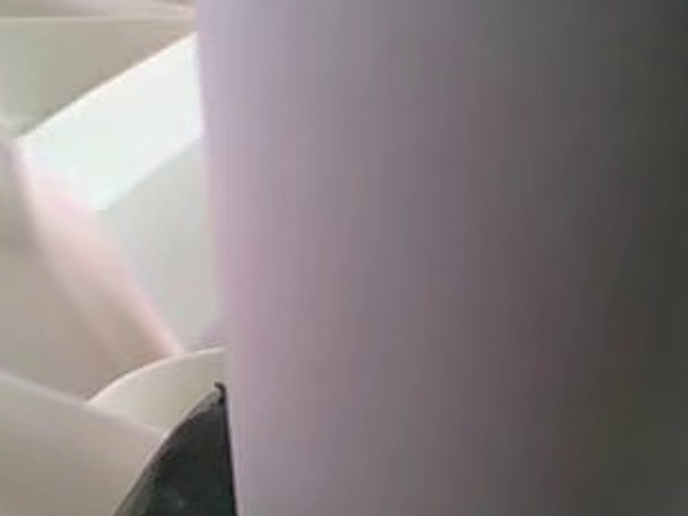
How far away from the viewer does the surface at (x=497, y=186) sit? Reply in plain English. The surface at (x=497, y=186) sits about 4.8 cm away.
Depth of the surface at (x=175, y=472) from the viewer? Reply in plain English. 6.8 cm or so.
How far does the camera sit from the surface at (x=412, y=195)? Reply in plain English. Maybe 5.0 cm.
If I drew a straight line from the surface at (x=610, y=365) to the surface at (x=497, y=186), how long would it be? Reply in plain English. I'd say 1.2 cm.
I'm checking: the surface at (x=686, y=369) further than 3.1 cm from the camera? Yes or no? Yes.
Give the depth of the surface at (x=526, y=43) relative to the camera. Reply in plain English. It's 4.4 cm away.
What's the z-distance of the surface at (x=610, y=365) from the camera? Reply in plain English. Somewhere near 4.9 cm.
How far off is the surface at (x=519, y=273) from whoever took this picture? Reply in plain English. Its depth is about 4.9 cm.
